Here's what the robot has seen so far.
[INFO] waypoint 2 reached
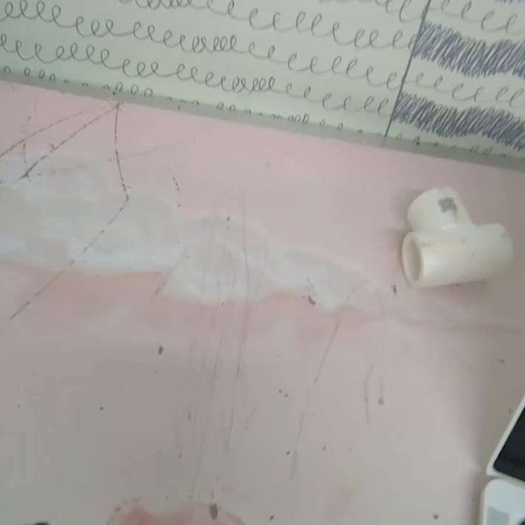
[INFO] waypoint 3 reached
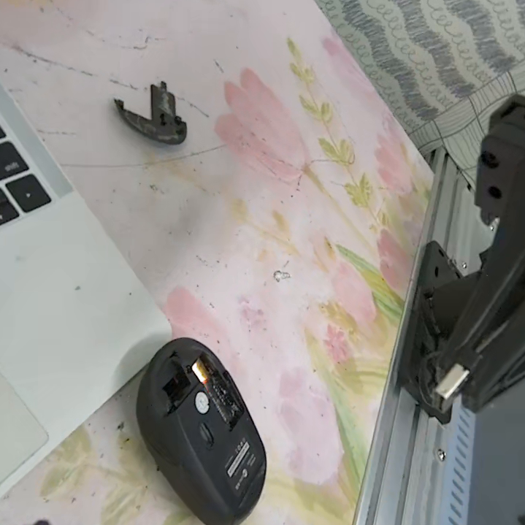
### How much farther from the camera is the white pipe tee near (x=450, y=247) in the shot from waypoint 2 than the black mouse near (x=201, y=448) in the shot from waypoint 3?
2.4in

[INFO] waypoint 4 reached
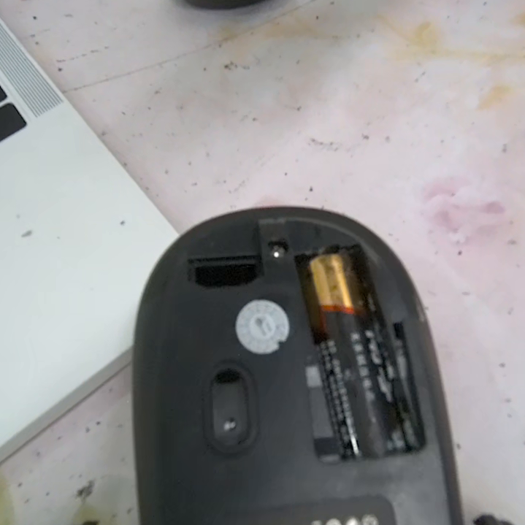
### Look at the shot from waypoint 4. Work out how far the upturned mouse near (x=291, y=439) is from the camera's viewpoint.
3.5in

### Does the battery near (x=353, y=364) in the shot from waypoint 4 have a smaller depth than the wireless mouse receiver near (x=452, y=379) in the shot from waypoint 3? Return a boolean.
true

